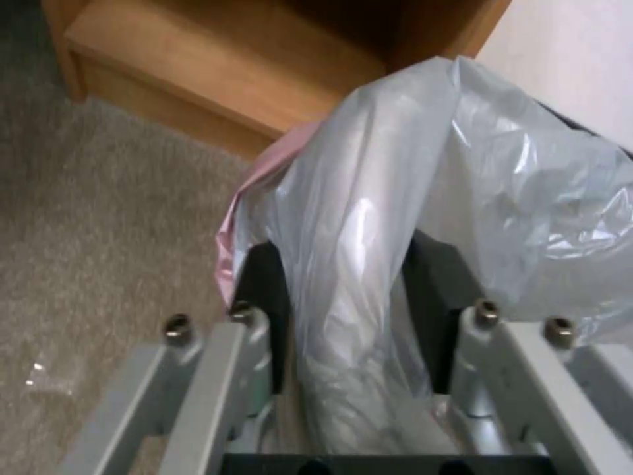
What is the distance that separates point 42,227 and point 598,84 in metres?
0.891

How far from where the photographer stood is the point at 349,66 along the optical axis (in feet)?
1.516

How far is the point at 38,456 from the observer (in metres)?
0.255

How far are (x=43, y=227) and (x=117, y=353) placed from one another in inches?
4.89

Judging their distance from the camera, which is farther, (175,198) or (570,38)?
(570,38)

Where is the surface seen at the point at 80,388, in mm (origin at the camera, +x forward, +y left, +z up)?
(282, 207, -100)

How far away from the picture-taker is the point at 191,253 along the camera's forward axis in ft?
1.174

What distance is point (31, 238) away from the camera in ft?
1.028

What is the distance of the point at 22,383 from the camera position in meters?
0.270

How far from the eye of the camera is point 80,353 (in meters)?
0.292

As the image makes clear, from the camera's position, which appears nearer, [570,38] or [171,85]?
[171,85]

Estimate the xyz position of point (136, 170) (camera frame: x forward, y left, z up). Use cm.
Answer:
(37.1, 20.6, 5.6)

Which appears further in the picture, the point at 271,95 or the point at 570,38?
the point at 570,38

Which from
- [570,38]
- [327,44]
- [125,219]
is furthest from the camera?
[570,38]

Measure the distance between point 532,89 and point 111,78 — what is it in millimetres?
723

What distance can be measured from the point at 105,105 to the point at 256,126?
18.3 cm

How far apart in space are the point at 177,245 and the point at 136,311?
0.066 metres

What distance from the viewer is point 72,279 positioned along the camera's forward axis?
12.26 inches

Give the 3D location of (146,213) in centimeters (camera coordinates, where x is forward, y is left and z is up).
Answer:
(35.7, 18.7, 1.9)

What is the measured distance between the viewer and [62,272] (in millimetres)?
311

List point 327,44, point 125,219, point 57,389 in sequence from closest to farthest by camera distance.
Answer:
1. point 57,389
2. point 125,219
3. point 327,44

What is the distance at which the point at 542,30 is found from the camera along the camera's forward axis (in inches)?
22.52

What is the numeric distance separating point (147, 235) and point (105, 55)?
0.488 feet
